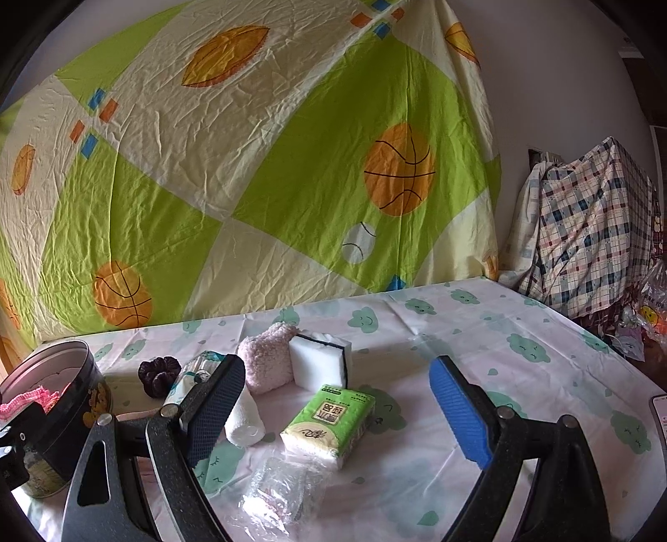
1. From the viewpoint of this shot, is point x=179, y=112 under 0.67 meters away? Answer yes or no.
Yes.
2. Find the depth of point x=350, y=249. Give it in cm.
42.9 centimeters.
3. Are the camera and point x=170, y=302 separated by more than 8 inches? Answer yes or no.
Yes.
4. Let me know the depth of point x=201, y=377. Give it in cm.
22.8 centimeters.
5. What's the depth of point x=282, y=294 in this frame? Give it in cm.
44.2 centimeters.
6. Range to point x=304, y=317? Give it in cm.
40.3 centimeters.
